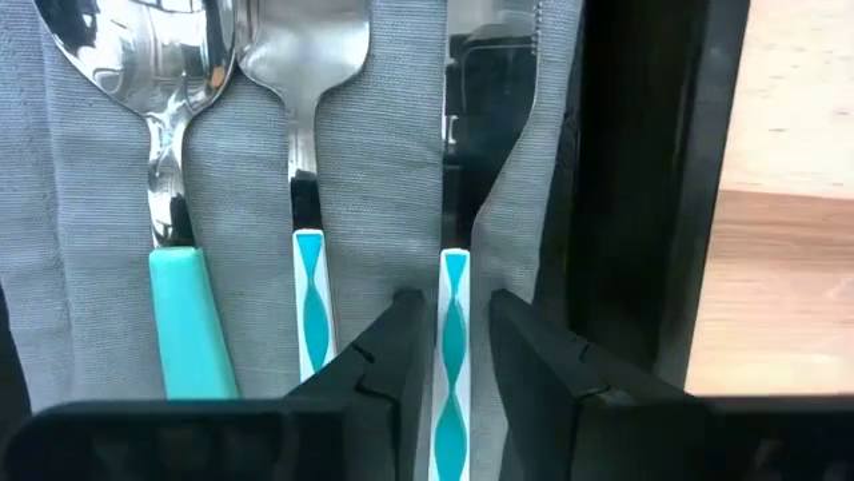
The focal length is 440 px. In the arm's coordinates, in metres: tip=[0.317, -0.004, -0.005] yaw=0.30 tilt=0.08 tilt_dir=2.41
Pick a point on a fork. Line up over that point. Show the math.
Fork: at (307, 279)
Going straight down, the gripper lands at: (465, 311)
Gap right in the picture ≈ -0.036 m
Gap up in the picture ≈ 0.011 m
Picture right, in the arm's axes = (cos(yaw), sin(yaw)) = (cos(0.30), sin(0.30)) = (0.955, 0.296)
Picture up, in the arm's axes = (-sin(yaw), cos(yaw)) = (-0.296, 0.955)
Move = gap right × picture right + gap up × picture up = -0.036 × (0.955, 0.296) + 0.011 × (-0.296, 0.955) = (-0.038, 0.000) m
New position = tip + move = (0.317, -0.004) + (-0.038, 0.000) = (0.279, -0.004) m
Distance to move = √((-0.038)² + 0.000²) = 0.038 m
Lined up already (within 0.02 m)? 0.038 ≥ 0.02, so no
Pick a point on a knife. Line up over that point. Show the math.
Knife: at (454, 350)
Going straight down, the gripper lands at: (465, 311)
Gap right in the picture ≈ -0.002 m
Gap up in the picture ≈ -0.008 m
Picture right, in the arm's axes = (cos(yaw), sin(yaw)) = (cos(0.30), sin(0.30)) = (0.955, 0.296)
Picture up, in the arm's axes = (-sin(yaw), cos(yaw)) = (-0.296, 0.955)
Move = gap right × picture right + gap up × picture up = -0.002 × (0.955, 0.296) + (-0.008) × (-0.296, 0.955) = (0.000, -0.008) m
New position = tip + move = (0.317, -0.004) + (0.000, -0.008) = (0.317, -0.012) m
Distance to move = √(0.000² + (-0.008)²) = 0.008 m
Lined up already (within 0.02 m)? 0.008 < 0.02, so yes
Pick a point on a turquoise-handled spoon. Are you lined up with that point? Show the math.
Turquoise-handled spoon: at (180, 307)
Going straight down, the gripper lands at: (465, 311)
Gap right in the picture ≈ -0.067 m
Gap up in the picture ≈ 0.004 m
Picture right, in the arm's axes = (cos(yaw), sin(yaw)) = (cos(0.30), sin(0.30)) = (0.955, 0.296)
Picture up, in the arm's axes = (-sin(yaw), cos(yaw)) = (-0.296, 0.955)
Move = gap right × picture right + gap up × picture up = -0.067 × (0.955, 0.296) + 0.004 × (-0.296, 0.955) = (-0.065, -0.016) m
New position = tip + move = (0.317, -0.004) + (-0.065, -0.016) = (0.252, -0.020) m
Distance to move = √((-0.065)² + (-0.016)²) = 0.067 m
Lined up (within 0.02 m)? 0.067 ≥ 0.02, so no
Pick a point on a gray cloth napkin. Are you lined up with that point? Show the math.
Gray cloth napkin: at (380, 159)
Going straight down, the gripper lands at: (465, 311)
Gap right in the picture ≈ -0.020 m
Gap up in the picture ≈ 0.038 m
Picture right, in the arm's axes = (cos(yaw), sin(yaw)) = (cos(0.30), sin(0.30)) = (0.955, 0.296)
Picture up, in the arm's axes = (-sin(yaw), cos(yaw)) = (-0.296, 0.955)
Move = gap right × picture right + gap up × picture up = -0.020 × (0.955, 0.296) + 0.038 × (-0.296, 0.955) = (-0.030, 0.030) m
New position = tip + move = (0.317, -0.004) + (-0.030, 0.030) = (0.287, 0.026) m
Distance to move = √((-0.030)² + 0.030²) = 0.042 m
Lined up (within 0.02 m)? 0.042 ≥ 0.02, so no
